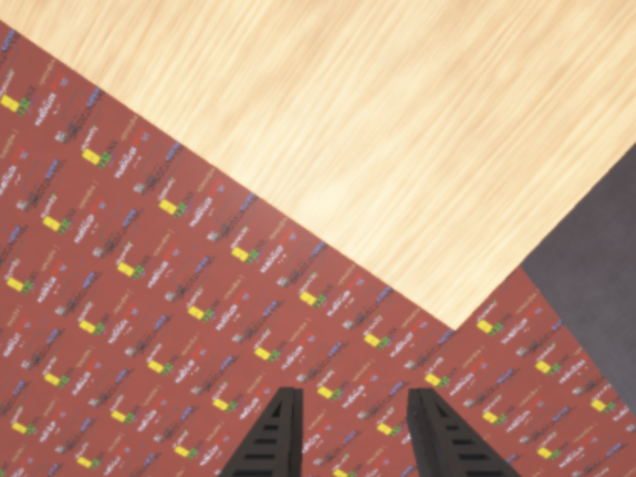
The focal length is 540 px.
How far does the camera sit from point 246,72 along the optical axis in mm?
339

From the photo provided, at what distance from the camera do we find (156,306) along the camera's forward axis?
1352 mm

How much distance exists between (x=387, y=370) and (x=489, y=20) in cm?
118.8

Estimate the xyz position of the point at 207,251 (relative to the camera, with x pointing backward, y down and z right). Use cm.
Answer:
(-129.1, 3.0, -26.5)

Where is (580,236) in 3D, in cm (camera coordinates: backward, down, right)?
(-85.1, -0.4, 41.5)

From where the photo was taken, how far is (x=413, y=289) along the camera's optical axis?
0.396 meters

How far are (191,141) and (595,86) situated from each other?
0.263 metres

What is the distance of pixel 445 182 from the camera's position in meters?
0.364

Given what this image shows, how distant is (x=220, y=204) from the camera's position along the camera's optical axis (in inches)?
48.99

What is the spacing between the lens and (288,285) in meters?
1.321

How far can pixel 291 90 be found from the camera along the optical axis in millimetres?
343

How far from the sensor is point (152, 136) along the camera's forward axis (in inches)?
46.73

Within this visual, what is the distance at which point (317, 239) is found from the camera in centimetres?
127.3

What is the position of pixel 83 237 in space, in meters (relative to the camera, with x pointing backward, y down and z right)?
(-1.285, -0.003, -0.557)
